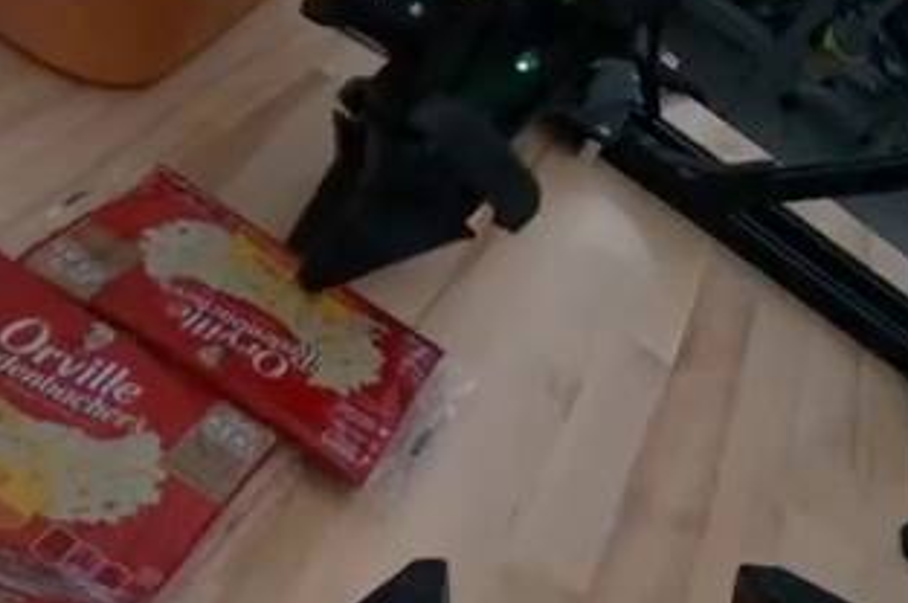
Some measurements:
<question>Check the length of the red popcorn bag at <181, 273>. I need it in mm. Format: JSON</question>
<answer>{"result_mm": 170}</answer>
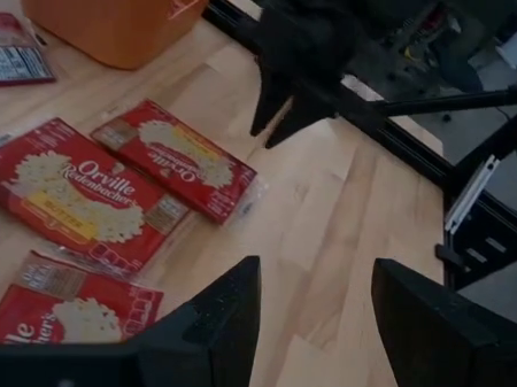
<question>Check the length of the popcorn bag at <89, 202>. I need it in mm. Format: JSON</question>
<answer>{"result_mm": 166}</answer>
